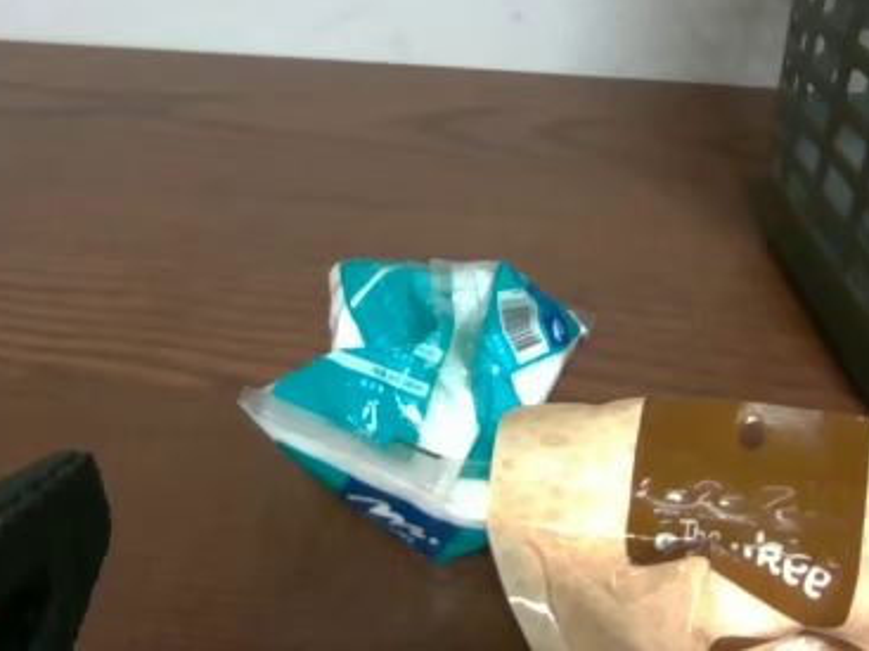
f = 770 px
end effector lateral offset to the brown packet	6.7 cm right
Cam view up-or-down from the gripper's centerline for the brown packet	down
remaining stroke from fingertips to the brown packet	9.5 cm
